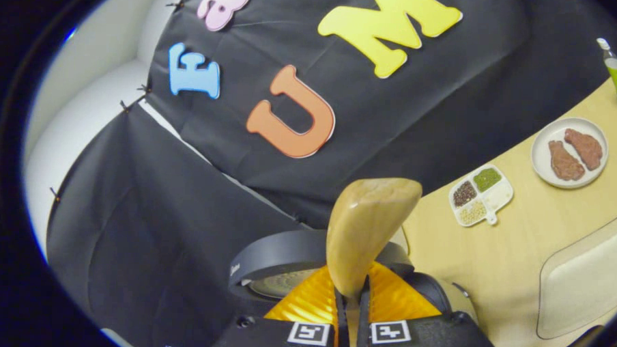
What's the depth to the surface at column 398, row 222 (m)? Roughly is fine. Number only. 0.08
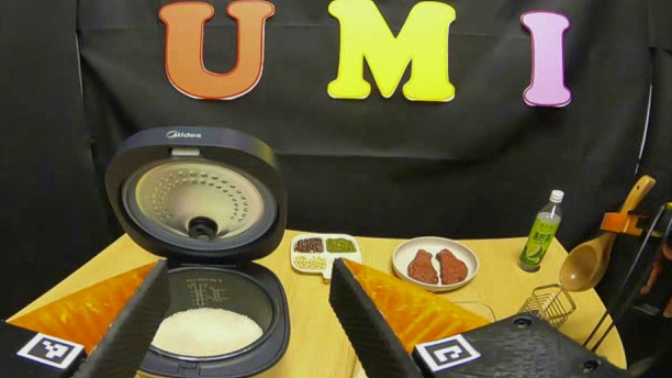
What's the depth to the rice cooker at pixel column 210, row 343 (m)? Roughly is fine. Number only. 0.42
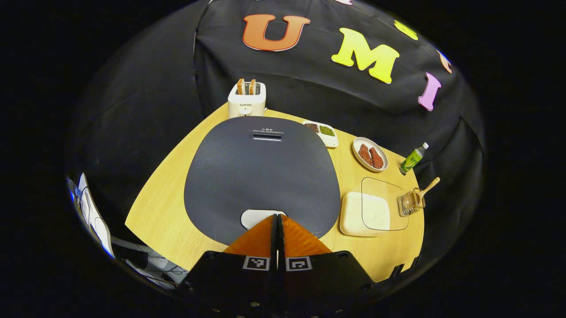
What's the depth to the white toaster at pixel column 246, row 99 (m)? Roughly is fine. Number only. 0.36
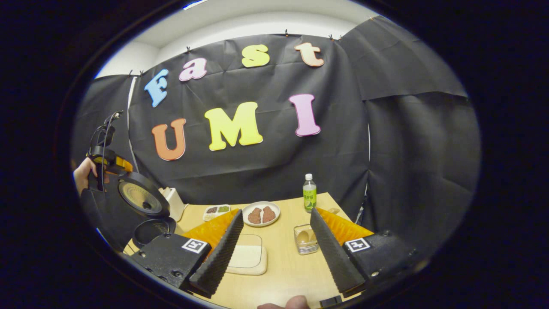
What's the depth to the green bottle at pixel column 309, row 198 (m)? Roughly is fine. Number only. 0.60
